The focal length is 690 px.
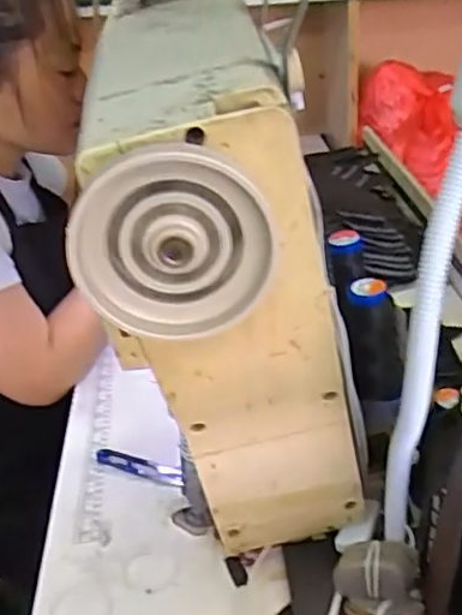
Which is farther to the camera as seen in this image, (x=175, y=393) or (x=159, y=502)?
(x=159, y=502)

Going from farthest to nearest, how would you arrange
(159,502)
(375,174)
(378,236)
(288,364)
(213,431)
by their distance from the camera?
1. (375,174)
2. (378,236)
3. (159,502)
4. (213,431)
5. (288,364)

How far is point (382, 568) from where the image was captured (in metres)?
0.534

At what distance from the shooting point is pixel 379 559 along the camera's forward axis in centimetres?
53.6

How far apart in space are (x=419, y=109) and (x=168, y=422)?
1.085 metres

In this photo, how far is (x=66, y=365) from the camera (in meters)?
0.876

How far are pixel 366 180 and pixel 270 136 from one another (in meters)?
0.935

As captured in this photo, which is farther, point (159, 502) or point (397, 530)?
point (159, 502)

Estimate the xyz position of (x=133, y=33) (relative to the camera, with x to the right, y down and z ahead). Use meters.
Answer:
(-0.081, -0.228, 0.582)

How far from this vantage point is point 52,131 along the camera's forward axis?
0.865 m

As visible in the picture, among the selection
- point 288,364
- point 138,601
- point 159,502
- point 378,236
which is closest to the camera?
point 288,364

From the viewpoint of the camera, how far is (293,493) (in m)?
0.580

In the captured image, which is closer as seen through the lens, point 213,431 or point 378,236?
point 213,431

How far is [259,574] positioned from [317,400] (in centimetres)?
18.9

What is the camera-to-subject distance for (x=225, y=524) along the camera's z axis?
1.952 ft

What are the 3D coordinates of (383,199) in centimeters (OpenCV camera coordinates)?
(29.4, -20.7, 131.7)

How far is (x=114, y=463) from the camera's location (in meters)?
0.743

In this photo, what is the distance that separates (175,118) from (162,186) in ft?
0.172

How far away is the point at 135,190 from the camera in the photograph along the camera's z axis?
370 mm

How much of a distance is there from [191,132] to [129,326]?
0.116m

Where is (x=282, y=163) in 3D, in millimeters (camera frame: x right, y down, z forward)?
(31, -85, 408)

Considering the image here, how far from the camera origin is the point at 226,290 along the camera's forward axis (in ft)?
1.324
